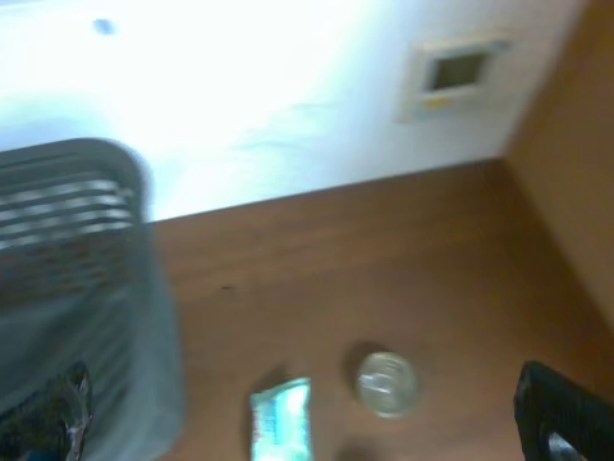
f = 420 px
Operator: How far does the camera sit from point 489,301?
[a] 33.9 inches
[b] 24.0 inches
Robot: [b] 24.0 inches
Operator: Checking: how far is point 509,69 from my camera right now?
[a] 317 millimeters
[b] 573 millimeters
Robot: [b] 573 millimeters
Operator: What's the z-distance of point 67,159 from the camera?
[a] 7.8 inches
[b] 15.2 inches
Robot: [b] 15.2 inches
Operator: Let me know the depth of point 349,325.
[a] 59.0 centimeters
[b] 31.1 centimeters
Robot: [a] 59.0 centimeters
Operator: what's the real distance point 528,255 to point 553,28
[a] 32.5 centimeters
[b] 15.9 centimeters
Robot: [a] 32.5 centimeters
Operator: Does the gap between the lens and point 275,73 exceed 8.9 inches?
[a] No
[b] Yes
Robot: [b] Yes
